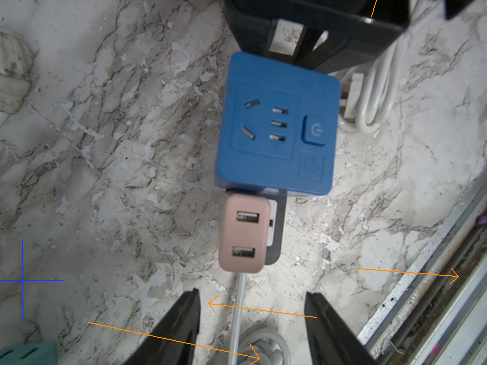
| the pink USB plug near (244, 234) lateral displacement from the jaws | left: 0.4 cm |
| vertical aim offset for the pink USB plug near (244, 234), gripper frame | up: 1.8 cm |
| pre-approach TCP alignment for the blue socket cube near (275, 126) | right: 1.1 cm, then up: 6.8 cm |
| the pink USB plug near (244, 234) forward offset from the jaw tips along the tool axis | 2.3 cm |
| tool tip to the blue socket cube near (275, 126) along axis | 3.4 cm |
